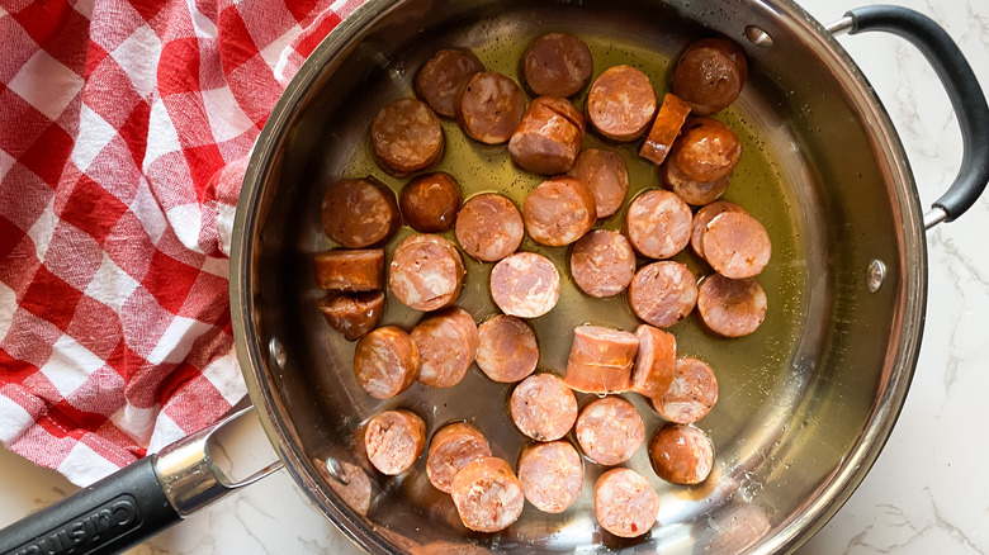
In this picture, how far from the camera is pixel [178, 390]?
40.0 centimeters

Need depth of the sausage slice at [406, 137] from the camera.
40.0 centimeters

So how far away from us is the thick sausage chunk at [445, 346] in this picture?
40.0 centimeters

